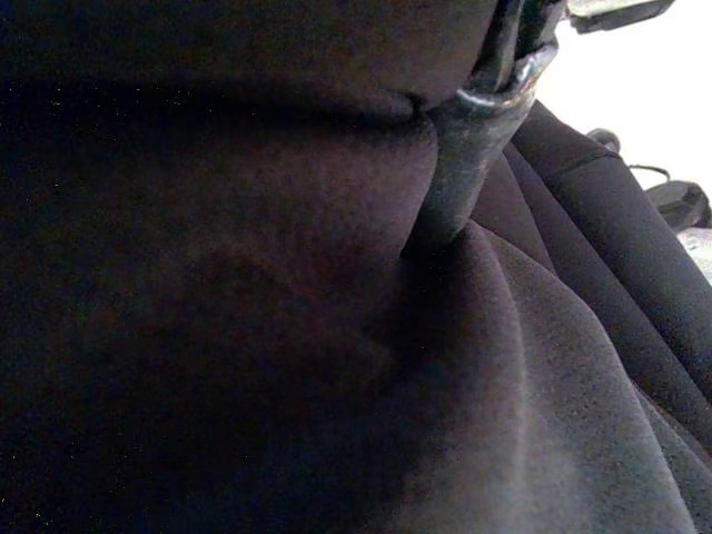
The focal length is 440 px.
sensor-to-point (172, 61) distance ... 6.2cm
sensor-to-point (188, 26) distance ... 6.1cm
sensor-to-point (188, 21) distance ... 6.1cm
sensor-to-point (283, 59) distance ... 6.6cm
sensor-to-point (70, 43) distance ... 5.5cm
